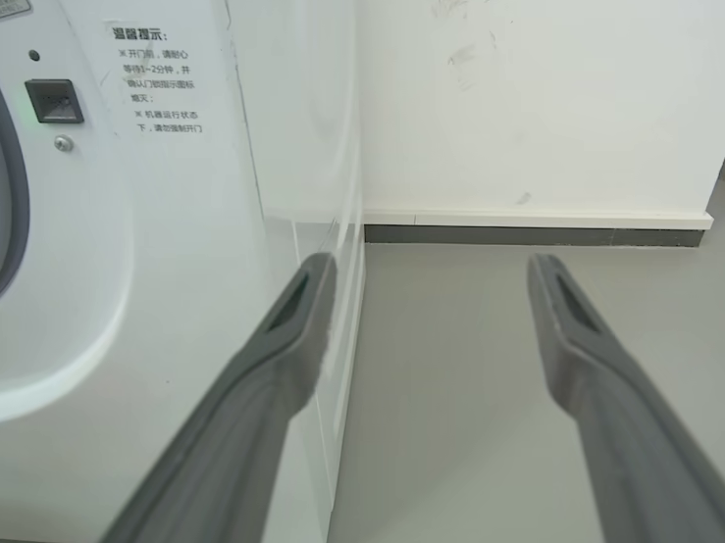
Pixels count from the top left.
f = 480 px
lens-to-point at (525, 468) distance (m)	0.60
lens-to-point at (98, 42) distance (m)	0.22
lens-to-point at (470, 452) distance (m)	0.62
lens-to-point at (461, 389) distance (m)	0.70
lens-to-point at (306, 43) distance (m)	0.36
